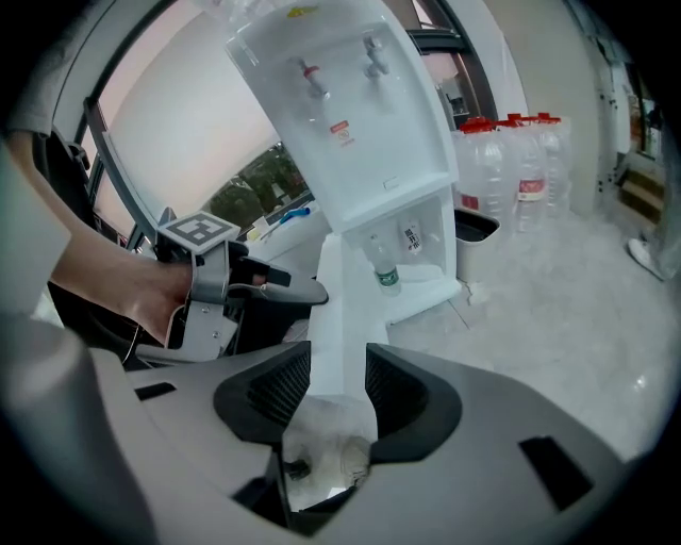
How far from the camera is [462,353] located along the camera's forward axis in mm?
367

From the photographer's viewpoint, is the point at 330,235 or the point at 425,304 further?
the point at 425,304

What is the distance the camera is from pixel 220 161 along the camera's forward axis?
0.75 m

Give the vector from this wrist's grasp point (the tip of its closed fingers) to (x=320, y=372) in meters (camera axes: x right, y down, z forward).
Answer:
(-0.009, 0.042, 0.025)

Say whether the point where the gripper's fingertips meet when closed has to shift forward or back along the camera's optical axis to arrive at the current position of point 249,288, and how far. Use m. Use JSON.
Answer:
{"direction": "forward", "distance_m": 0.032}

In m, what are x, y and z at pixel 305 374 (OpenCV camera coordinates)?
(-0.021, 0.069, 0.092)

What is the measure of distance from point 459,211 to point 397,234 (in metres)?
0.32

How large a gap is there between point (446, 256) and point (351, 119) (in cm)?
42.6

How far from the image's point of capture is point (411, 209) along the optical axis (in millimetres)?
442

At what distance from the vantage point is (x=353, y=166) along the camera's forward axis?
27.1cm

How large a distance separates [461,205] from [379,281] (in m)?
0.47

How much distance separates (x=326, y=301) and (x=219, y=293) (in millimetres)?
115

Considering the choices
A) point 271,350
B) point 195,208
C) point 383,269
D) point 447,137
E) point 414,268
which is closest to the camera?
point 271,350

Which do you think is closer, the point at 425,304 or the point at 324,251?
the point at 324,251

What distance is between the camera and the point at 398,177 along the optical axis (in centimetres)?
28.7

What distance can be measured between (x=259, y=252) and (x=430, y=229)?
2.339 feet

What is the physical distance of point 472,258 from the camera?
0.42 m

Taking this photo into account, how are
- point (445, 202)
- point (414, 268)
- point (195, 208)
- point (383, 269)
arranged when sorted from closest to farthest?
1. point (445, 202)
2. point (383, 269)
3. point (414, 268)
4. point (195, 208)

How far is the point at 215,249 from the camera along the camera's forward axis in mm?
124

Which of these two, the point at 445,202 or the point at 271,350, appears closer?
the point at 271,350

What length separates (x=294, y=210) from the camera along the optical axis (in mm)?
677

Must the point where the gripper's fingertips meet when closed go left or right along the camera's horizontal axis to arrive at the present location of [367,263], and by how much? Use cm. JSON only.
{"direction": "right", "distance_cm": 8.8}

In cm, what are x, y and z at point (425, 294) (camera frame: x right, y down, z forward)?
(28.5, 8.7, 48.7)

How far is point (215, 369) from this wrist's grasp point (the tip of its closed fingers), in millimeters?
74

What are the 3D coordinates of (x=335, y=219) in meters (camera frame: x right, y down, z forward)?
(-0.006, -0.092, 0.297)

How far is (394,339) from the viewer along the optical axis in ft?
1.62

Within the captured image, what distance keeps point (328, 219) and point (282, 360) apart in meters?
0.27
